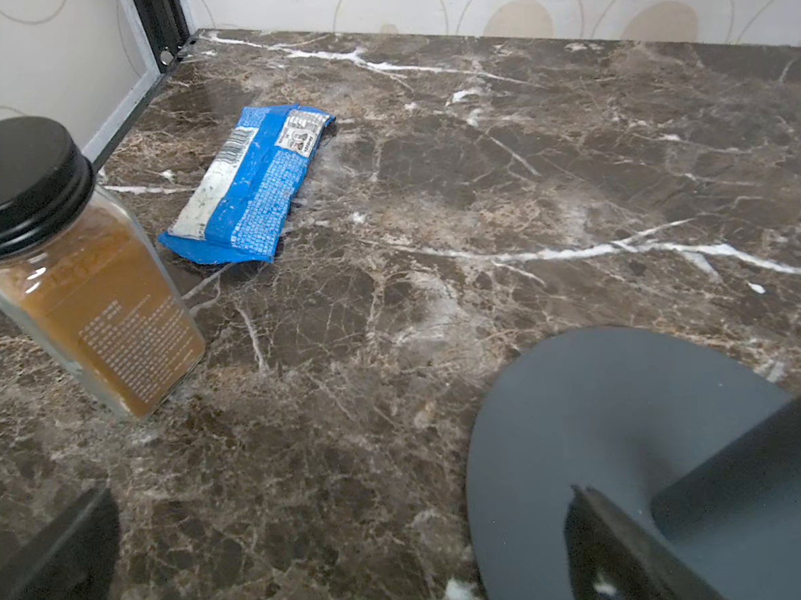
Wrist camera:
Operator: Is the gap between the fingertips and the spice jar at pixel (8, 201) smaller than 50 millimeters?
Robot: no
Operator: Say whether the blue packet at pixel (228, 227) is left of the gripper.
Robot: yes
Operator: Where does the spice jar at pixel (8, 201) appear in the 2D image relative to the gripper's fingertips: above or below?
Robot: above
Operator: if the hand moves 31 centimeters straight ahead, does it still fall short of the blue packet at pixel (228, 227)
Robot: no
